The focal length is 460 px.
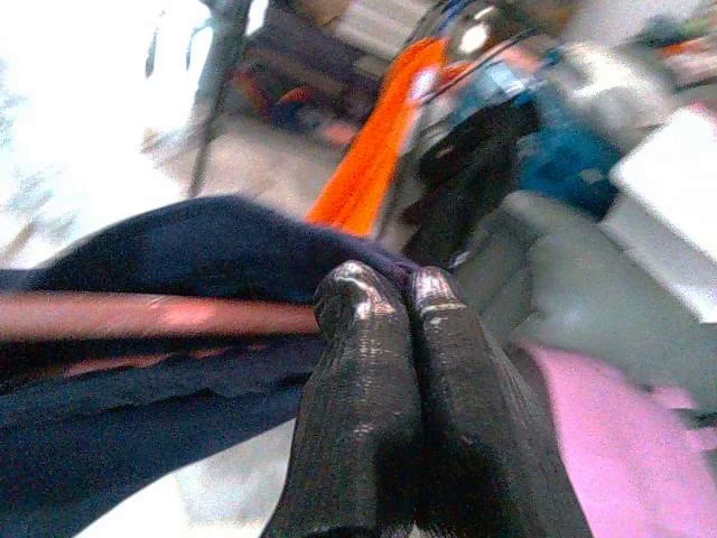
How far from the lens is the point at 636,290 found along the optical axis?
2.782 feet

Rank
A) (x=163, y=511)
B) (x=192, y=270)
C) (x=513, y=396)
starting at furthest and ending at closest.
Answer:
1. (x=163, y=511)
2. (x=192, y=270)
3. (x=513, y=396)

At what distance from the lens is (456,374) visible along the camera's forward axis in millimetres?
61

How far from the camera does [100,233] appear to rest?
5.10 inches

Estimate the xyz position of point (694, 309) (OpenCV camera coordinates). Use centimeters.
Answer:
(65.0, 8.9, 87.0)

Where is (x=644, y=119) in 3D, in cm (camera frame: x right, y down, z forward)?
(61.5, -30.9, 96.5)

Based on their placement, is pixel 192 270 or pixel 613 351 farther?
pixel 613 351

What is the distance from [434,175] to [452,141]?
0.220 feet

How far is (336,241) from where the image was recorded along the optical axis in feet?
0.358

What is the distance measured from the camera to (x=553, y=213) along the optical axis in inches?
37.30

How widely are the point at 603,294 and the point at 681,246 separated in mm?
207

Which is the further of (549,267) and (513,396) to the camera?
(549,267)

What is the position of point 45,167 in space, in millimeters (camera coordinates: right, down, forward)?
(-793, -245, 1152)

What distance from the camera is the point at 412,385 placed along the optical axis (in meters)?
0.063

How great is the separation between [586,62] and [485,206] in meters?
0.576

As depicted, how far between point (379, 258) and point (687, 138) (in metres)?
1.000

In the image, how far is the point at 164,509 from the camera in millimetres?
738

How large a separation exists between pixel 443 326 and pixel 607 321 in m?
0.852

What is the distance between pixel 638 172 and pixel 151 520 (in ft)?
3.508

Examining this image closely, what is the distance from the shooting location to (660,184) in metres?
0.863

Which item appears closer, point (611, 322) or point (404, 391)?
point (404, 391)

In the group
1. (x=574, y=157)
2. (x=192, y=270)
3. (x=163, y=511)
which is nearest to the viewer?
(x=192, y=270)

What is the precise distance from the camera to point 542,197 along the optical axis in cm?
99.7
